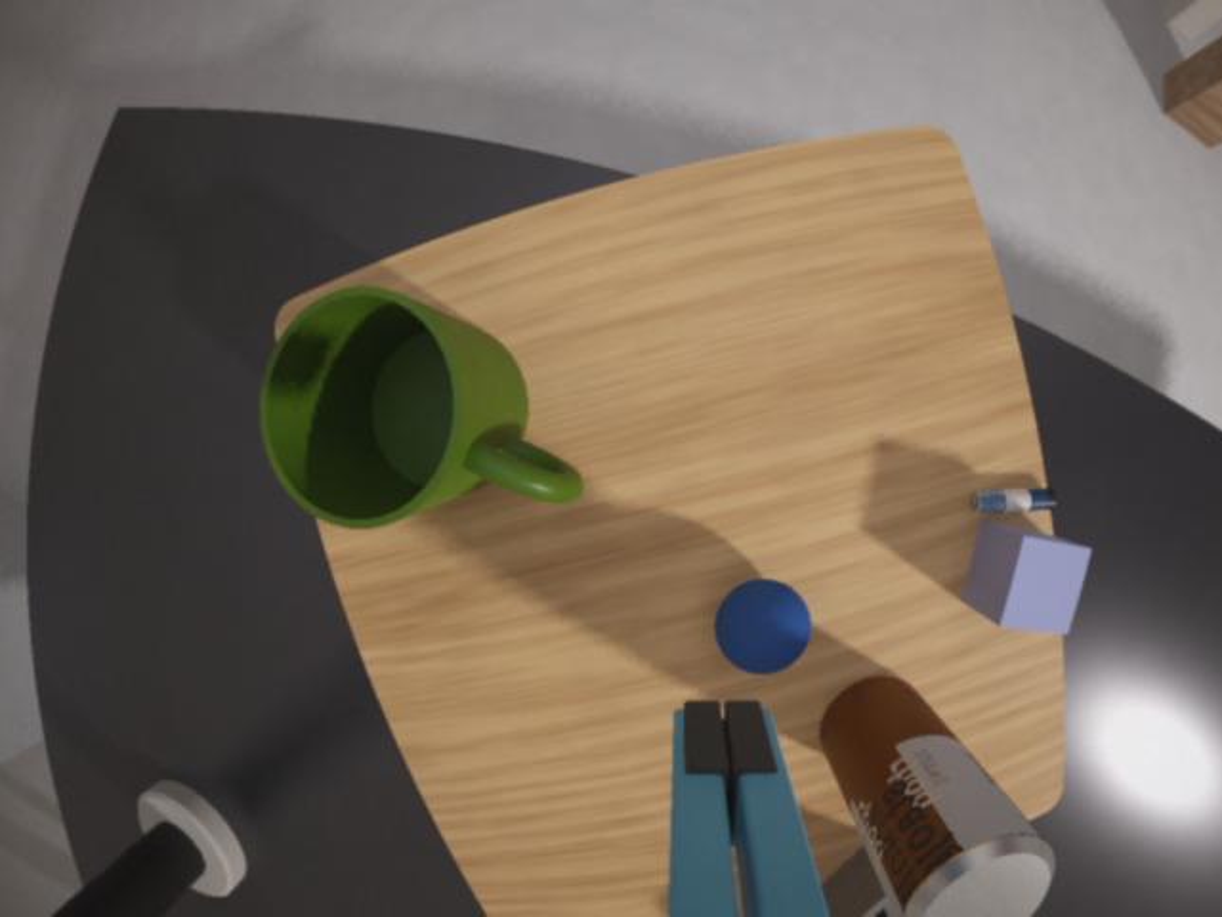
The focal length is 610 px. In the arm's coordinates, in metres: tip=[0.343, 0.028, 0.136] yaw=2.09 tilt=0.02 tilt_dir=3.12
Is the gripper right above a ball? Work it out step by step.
Ball: at (762, 625)
Going straight down, the gripper lands at: (696, 573)
Error right in the image ≈ 0.024 m
Error up in the image ≈ -0.011 m
Image right, in the arm's axes = (cos(yaw), sin(yaw)) = (cos(2.09), sin(2.09)) = (-0.496, 0.868)
Image up, in the arm's axes = (-sin(yaw), cos(yaw)) = (-0.868, -0.496)
Move = error right × image right + error up × image up = 0.024 × (-0.496, 0.868) + (-0.011) × (-0.868, -0.496) = (-0.002, 0.026) m
Target = tip + move = (0.343, 0.028) + (-0.002, 0.026) = (0.341, 0.054) m
Distance to move = √((-0.002)² + 0.026²) = 0.026 m
Lined up (within 0.02 m)? 0.026 ≥ 0.02, so no
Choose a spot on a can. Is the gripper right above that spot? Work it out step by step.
Can: at (930, 809)
Going straight down, the gripper lands at: (696, 573)
Error right in the image ≈ 0.072 m
Error up in the image ≈ -0.054 m
Image right, in the arm's axes = (cos(yaw), sin(yaw)) = (cos(2.09), sin(2.09)) = (-0.496, 0.868)
Image up, in the arm's axes = (-sin(yaw), cos(yaw)) = (-0.868, -0.496)
Move = error right × image right + error up × image up = 0.072 × (-0.496, 0.868) + (-0.054) × (-0.868, -0.496) = (0.011, 0.089) m
Target = tip + move = (0.343, 0.028) + (0.011, 0.089) = (0.354, 0.117) m
Distance to move = √(0.011² + 0.089²) = 0.090 m
Lined up (within 0.02 m)? 0.090 ≥ 0.02, so no
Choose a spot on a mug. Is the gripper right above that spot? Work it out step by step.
Mug: at (394, 411)
Going straight down, the gripper lands at: (696, 573)
Error right in the image ≈ -0.136 m
Error up in the image ≈ 0.068 m
Image right, in the arm's axes = (cos(yaw), sin(yaw)) = (cos(2.09), sin(2.09)) = (-0.496, 0.868)
Image up, in the arm's axes = (-sin(yaw), cos(yaw)) = (-0.868, -0.496)
Move = error right × image right + error up × image up = -0.136 × (-0.496, 0.868) + 0.068 × (-0.868, -0.496) = (0.008, -0.152) m
Target = tip + move = (0.343, 0.028) + (0.008, -0.152) = (0.351, -0.124) m
Distance to move = √(0.008² + (-0.152)²) = 0.152 m
Lined up (within 0.02 m)? 0.152 ≥ 0.02, so no
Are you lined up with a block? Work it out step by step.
Block: at (1024, 577)
Going straight down, the gripper lands at: (696, 573)
Error right in the image ≈ 0.135 m
Error up in the image ≈ 0.005 m
Image right, in the arm's axes = (cos(yaw), sin(yaw)) = (cos(2.09), sin(2.09)) = (-0.496, 0.868)
Image up, in the arm's axes = (-sin(yaw), cos(yaw)) = (-0.868, -0.496)
Move = error right × image right + error up × image up = 0.135 × (-0.496, 0.868) + 0.005 × (-0.868, -0.496) = (-0.071, 0.115) m
Target = tip + move = (0.343, 0.028) + (-0.071, 0.115) = (0.272, 0.143) m
Distance to move = √((-0.071)² + 0.115²) = 0.135 m
Lined up (within 0.02 m)? 0.135 ≥ 0.02, so no
